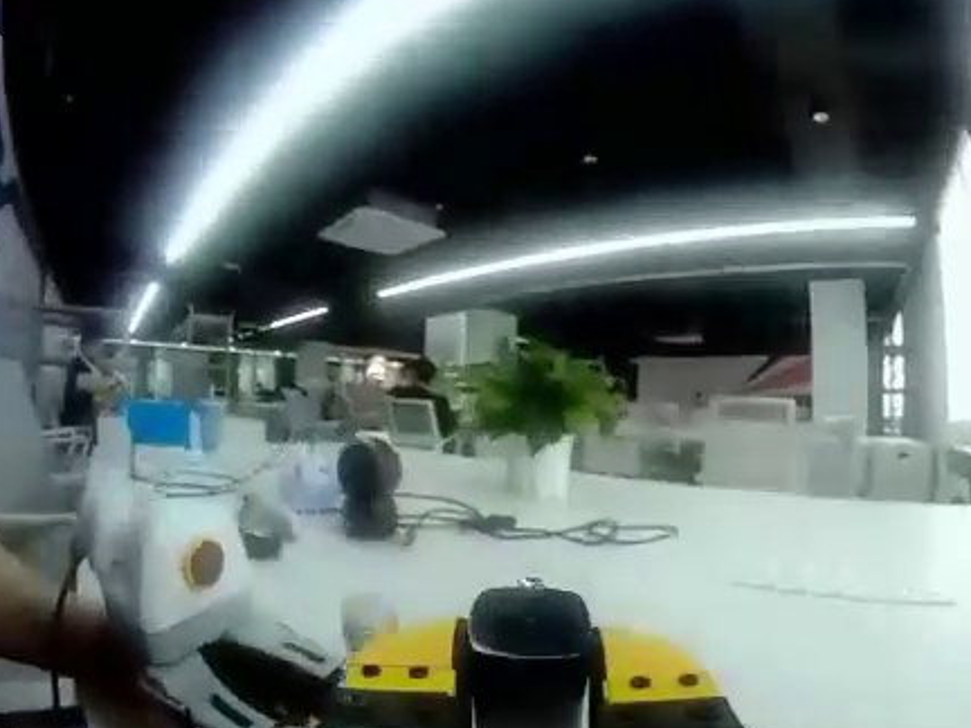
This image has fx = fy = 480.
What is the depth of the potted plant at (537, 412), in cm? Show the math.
Physical size ≈ 25.5 cm
Edges: (472, 366), (573, 437)
Size in the image = √((573 - 472)² + (437 - 366)²) = 123 px
Depth = focal length · physical size / size in the image = 480 · 25.5 / 123 = 99.5 cm
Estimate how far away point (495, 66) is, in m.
2.080
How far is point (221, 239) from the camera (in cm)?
380.4
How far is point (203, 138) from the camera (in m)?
2.229
